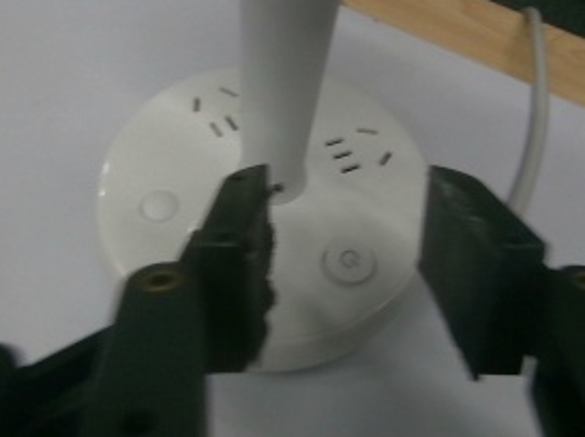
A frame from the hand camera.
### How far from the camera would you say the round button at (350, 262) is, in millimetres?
~144 mm

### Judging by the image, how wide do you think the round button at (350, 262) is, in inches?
~0.6 in

